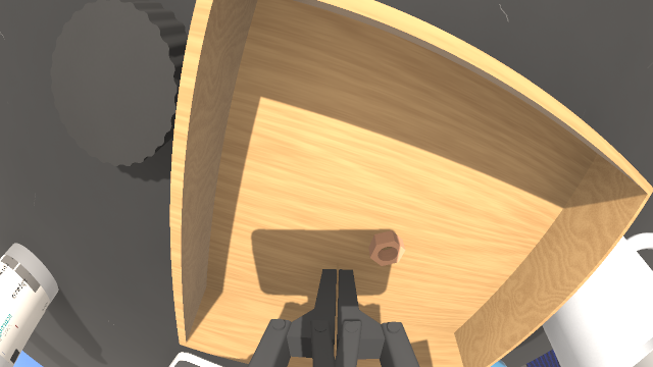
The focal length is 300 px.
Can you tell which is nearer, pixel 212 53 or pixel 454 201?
pixel 212 53

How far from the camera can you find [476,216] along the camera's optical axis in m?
0.12

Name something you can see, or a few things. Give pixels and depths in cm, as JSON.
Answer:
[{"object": "nut", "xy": [389, 253], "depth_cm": 12.3}, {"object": "tray", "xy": [367, 159], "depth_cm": 10.3}, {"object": "mug", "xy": [608, 312], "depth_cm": 7.6}]

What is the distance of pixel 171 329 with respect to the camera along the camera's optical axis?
0.18 meters

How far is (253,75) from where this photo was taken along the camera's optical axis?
0.290 feet

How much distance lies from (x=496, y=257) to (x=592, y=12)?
122 millimetres

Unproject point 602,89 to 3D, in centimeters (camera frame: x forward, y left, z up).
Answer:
(8.6, -12.0, 4.1)

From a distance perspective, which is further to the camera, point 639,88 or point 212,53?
point 639,88

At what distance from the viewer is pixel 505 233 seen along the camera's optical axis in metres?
0.12

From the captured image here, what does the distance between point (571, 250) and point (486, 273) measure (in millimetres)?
47

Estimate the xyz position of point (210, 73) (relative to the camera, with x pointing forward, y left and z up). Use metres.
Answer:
(0.063, 0.027, 0.026)

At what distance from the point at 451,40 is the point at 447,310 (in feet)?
0.49

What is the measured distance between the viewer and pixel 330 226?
0.12 metres

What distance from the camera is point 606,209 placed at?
3.48 inches

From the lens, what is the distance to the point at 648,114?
8.8 centimetres

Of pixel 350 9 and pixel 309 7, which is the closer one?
pixel 350 9

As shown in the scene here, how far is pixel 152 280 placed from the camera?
148mm

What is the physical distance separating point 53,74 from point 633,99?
24.8cm
